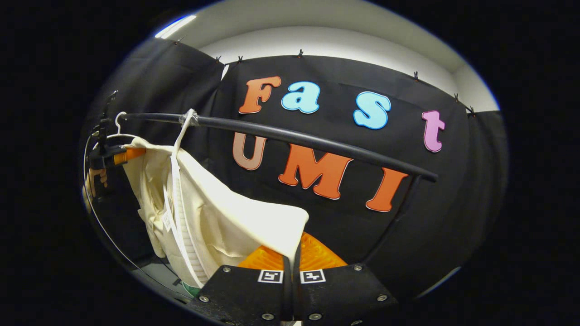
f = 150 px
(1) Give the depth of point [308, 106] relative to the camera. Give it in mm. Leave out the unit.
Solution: 773
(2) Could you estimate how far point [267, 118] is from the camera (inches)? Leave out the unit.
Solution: 34
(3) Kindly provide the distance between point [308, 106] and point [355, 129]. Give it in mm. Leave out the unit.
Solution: 311
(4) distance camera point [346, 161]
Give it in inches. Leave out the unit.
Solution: 28
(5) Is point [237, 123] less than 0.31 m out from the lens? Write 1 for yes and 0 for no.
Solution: 1
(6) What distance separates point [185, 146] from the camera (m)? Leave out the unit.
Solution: 0.92
